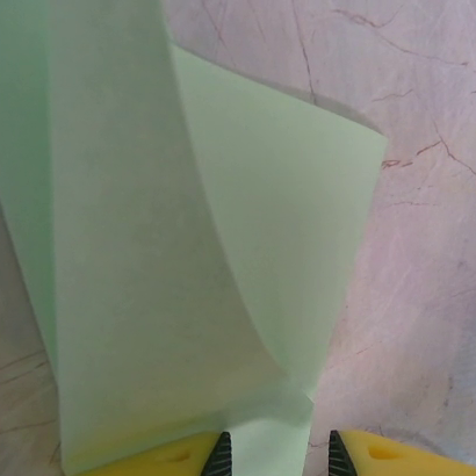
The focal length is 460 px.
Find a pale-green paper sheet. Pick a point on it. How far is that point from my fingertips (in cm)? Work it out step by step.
Where the fingertips would meet: at (277, 452), depth ~ 9.3 cm
Pale-green paper sheet: at (185, 203), depth ~ 6.9 cm
Ahead = object depth - fingertip depth = 6.9 - 9.3 = -2.4 cm
Right of the fingertips ~ -1.4 cm
Down from the fingertips ~ -4.7 cm
Distance = sqrt(ahead**2 + right**2 + down**2) = sqrt((-2.4)**2 + (-1.4)**2 + (-4.7)**2) = 5.5 cm
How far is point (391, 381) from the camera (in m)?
0.138
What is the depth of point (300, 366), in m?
0.103
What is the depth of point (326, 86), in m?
0.078
